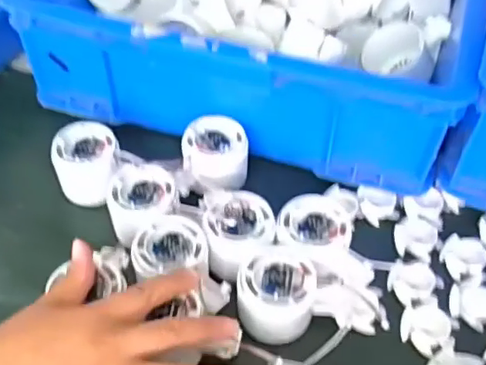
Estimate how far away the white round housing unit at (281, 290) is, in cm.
43.7
